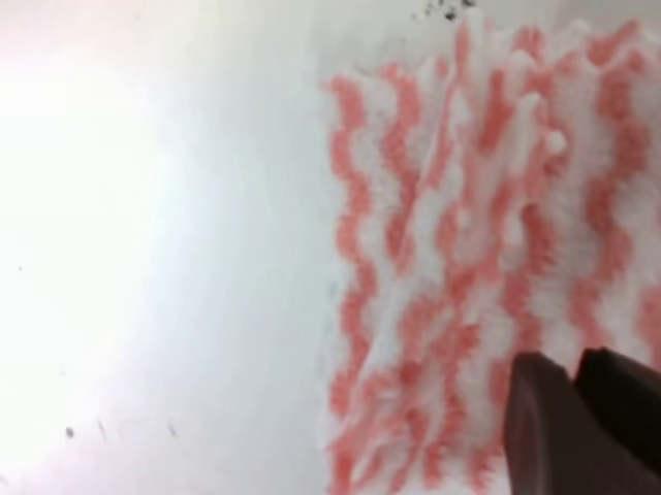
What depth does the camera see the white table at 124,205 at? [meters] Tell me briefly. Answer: About 0.203 metres from the camera.
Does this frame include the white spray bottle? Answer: No.
